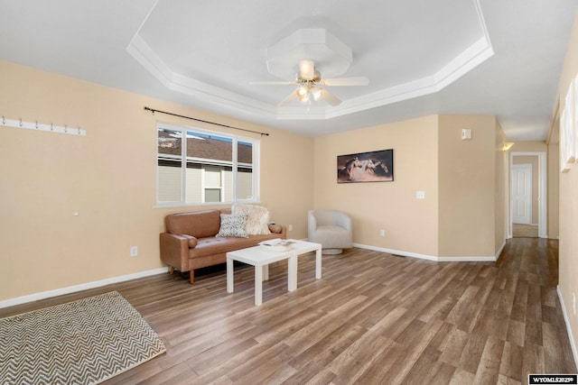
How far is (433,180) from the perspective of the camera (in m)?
4.44

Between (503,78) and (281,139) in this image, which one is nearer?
(503,78)

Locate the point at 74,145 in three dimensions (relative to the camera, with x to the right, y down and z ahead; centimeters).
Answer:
(-252, -55, 307)

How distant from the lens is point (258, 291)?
8.91 ft

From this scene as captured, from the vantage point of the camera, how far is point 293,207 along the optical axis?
5711 mm

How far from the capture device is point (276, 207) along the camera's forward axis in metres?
5.36

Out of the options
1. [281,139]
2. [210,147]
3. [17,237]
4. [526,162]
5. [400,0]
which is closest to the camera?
[400,0]

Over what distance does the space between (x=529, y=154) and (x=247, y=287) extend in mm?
7642

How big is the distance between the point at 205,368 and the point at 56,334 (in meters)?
1.40

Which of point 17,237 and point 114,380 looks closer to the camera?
point 114,380

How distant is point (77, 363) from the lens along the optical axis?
1780 millimetres

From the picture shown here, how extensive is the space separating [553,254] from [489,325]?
387 cm

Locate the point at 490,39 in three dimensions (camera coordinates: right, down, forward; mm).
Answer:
(1738, -1322, 2248)

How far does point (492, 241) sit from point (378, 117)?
278 centimetres

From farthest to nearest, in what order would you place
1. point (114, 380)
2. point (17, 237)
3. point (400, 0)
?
1. point (17, 237)
2. point (400, 0)
3. point (114, 380)

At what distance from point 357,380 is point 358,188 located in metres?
4.13

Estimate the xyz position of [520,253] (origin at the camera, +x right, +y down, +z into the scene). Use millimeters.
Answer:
(4291, 1138, 4836)

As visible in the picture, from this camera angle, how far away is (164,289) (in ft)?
10.3

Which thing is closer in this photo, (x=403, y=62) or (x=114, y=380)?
(x=114, y=380)

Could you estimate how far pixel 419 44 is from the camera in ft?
8.78

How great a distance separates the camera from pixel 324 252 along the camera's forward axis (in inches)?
191

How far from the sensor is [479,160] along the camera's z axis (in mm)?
4344

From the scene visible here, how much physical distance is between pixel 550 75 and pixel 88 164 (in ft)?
17.7
